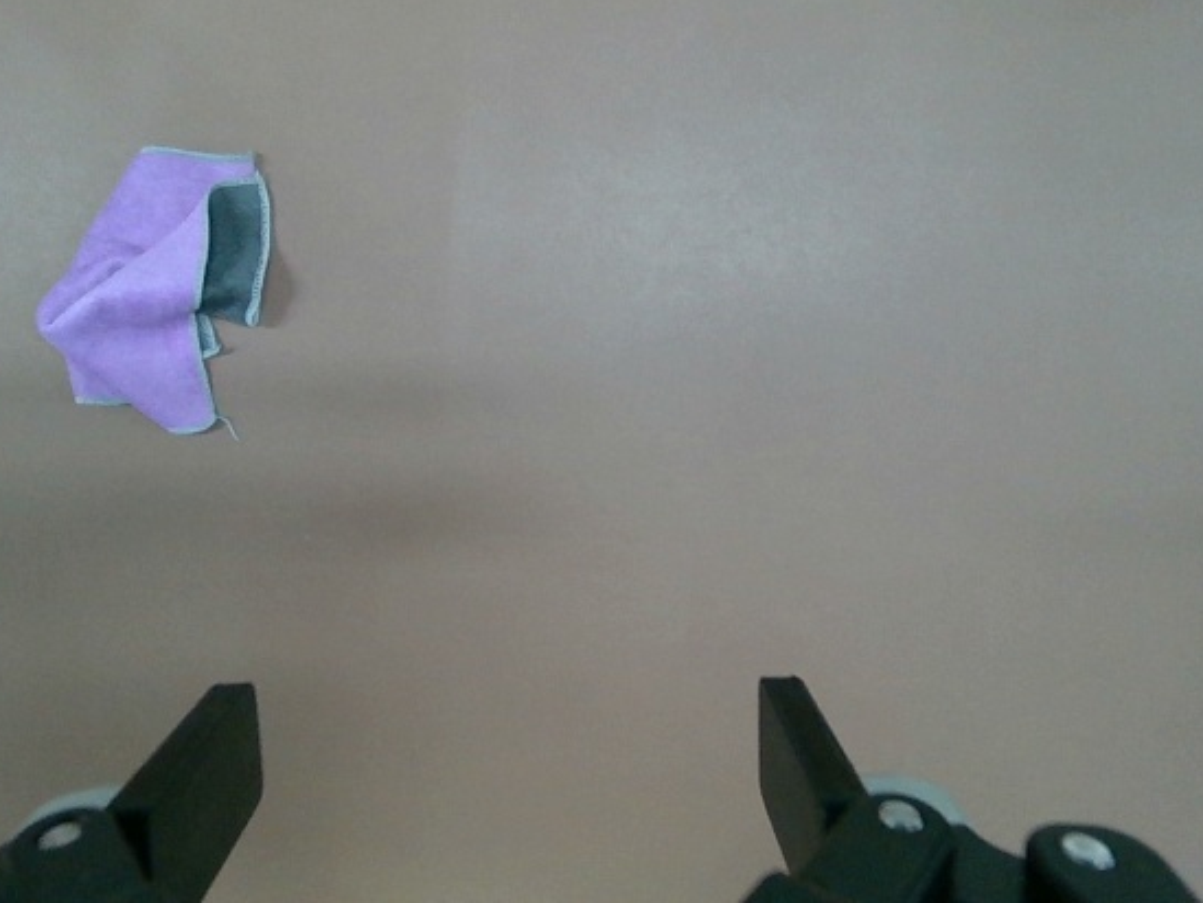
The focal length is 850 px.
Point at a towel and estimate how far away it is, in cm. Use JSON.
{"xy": [172, 257], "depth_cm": 57.5}
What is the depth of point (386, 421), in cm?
62.5
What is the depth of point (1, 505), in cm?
62.1
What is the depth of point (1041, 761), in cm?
66.9
